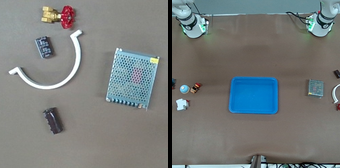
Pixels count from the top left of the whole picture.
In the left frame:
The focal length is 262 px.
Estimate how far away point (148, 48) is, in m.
0.623
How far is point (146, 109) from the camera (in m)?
0.647
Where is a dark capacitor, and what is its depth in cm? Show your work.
Pixel: (52, 120)
Edge pixels: (49, 109), (57, 133)
Apparent size = sqrt((57 - 49)^2 + (133 - 109)^2) = 25 px
True size: about 6.4 cm
Distance = focal length * true size / apparent size = 262 * 6.4 / 25 = 67.1 cm
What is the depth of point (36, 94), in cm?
65.2
